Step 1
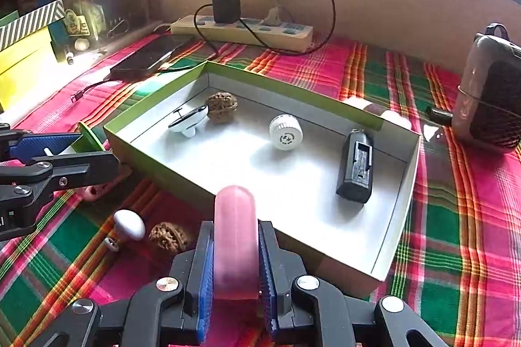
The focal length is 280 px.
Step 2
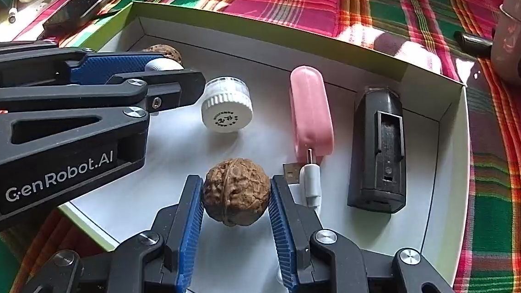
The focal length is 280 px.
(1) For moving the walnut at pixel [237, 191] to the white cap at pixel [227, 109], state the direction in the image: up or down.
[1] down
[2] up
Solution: 2
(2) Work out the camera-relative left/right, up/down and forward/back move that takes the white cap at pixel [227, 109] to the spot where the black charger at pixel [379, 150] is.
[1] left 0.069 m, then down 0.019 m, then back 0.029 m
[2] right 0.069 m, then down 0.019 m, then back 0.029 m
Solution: 2
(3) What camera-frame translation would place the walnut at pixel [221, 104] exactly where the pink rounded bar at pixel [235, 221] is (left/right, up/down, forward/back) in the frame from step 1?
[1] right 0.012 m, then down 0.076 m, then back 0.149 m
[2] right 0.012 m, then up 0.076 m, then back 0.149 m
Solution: 1
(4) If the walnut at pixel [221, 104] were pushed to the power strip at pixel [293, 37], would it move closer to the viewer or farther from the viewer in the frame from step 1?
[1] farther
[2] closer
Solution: 1
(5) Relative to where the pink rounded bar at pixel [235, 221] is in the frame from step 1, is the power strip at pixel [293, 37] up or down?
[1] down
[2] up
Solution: 2
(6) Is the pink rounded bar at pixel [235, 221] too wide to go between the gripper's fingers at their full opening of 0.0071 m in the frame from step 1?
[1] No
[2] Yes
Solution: 2
